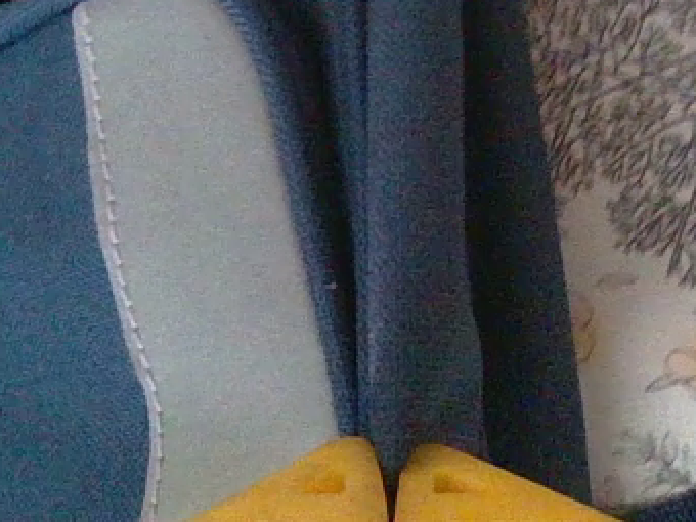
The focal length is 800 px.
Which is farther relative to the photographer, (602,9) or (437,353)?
(602,9)

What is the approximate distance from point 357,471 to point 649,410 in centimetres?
8.9

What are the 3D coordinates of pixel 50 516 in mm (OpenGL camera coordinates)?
(-70, -60, -196)

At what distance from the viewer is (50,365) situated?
0.197 metres

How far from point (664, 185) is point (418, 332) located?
2.84 inches

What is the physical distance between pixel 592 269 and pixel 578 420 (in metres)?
0.030

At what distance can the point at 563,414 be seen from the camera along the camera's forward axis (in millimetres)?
151

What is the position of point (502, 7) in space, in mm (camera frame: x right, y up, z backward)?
(33, 54, -163)

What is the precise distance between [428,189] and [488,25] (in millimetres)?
66

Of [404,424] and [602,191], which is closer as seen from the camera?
[404,424]

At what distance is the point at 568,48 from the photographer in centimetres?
16.2

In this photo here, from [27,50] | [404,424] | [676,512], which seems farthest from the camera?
[27,50]

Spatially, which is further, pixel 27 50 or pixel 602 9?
pixel 27 50

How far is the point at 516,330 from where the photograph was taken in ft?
0.504

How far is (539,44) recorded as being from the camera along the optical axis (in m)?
0.165

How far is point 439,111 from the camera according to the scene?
11.7 centimetres

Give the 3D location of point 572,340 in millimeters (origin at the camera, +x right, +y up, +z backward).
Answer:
(43, -15, -153)

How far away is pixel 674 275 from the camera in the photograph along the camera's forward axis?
0.492 feet

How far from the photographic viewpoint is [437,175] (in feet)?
0.376

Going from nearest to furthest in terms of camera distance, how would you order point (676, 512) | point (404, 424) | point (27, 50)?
point (404, 424)
point (676, 512)
point (27, 50)

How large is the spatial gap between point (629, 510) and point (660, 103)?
7.8cm

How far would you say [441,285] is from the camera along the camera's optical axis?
0.365 feet
